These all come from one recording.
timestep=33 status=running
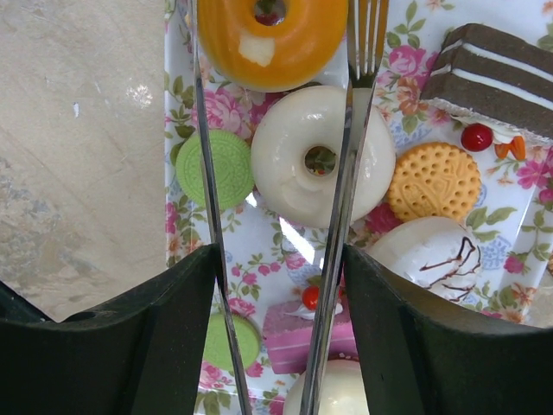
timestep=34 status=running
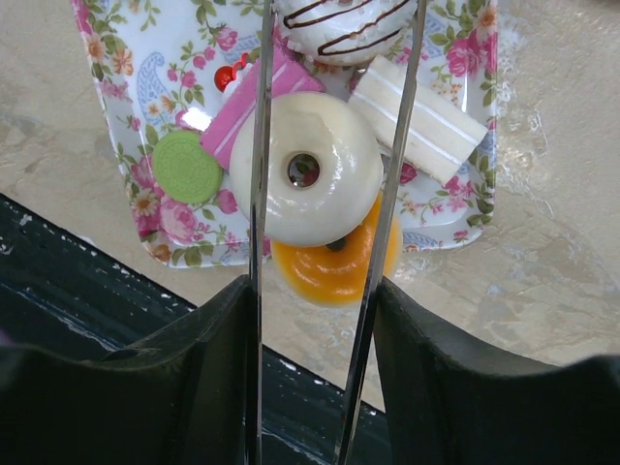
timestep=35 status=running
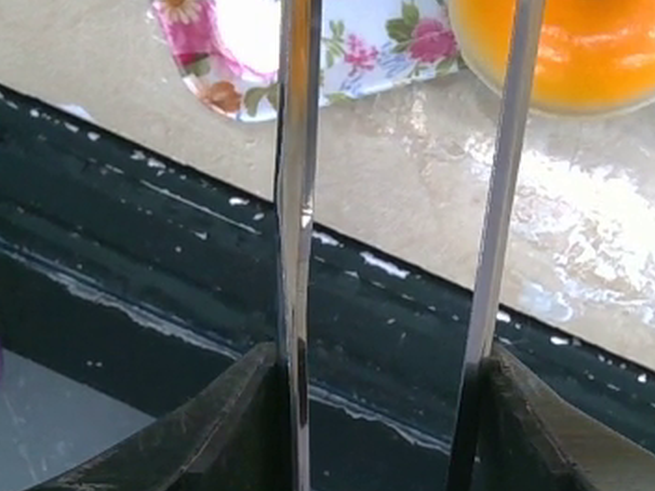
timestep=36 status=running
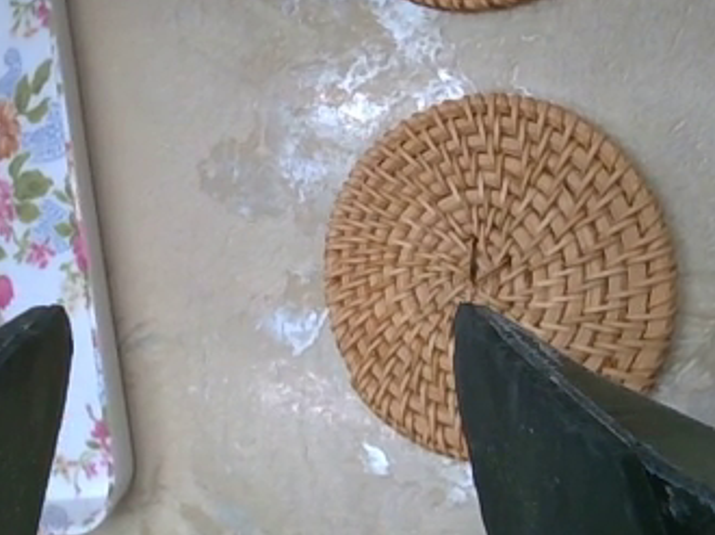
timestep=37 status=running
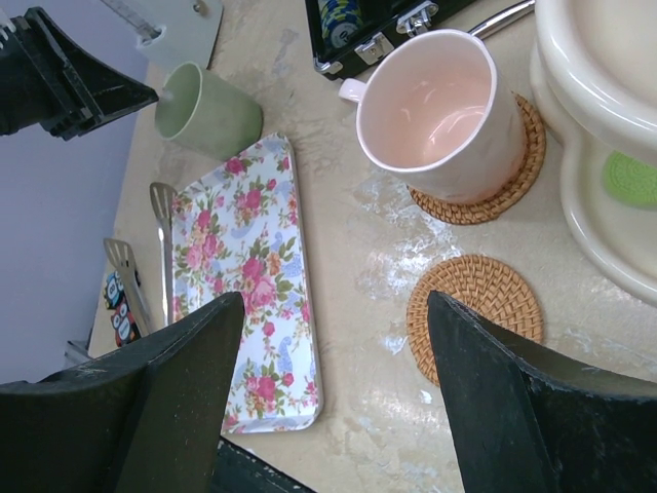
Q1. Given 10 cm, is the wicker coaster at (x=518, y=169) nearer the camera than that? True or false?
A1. false

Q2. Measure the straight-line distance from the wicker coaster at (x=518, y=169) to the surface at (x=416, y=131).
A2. 7.9 cm

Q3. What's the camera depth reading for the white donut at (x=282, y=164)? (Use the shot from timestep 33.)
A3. The camera is 16.0 cm from the white donut at (x=282, y=164).

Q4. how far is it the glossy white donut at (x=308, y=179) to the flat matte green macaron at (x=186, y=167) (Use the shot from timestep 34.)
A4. approx 9.3 cm

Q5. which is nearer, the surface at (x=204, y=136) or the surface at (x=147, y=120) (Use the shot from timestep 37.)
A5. That's the surface at (x=204, y=136).

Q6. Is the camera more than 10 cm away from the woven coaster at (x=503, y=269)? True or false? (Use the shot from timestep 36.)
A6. true

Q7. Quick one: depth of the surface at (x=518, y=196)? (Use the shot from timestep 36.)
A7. Close to 23.0 cm.

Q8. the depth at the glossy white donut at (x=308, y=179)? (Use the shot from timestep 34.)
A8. I'd say 17.3 cm.

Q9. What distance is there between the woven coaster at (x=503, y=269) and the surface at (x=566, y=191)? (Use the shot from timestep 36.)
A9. Approximately 2.6 cm.

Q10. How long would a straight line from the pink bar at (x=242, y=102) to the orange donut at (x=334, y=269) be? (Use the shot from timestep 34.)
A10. It's about 9.6 cm.

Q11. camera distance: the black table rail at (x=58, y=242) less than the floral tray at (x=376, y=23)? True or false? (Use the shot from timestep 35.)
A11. false

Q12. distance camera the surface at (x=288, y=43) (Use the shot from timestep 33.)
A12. Looks like 13.2 cm.

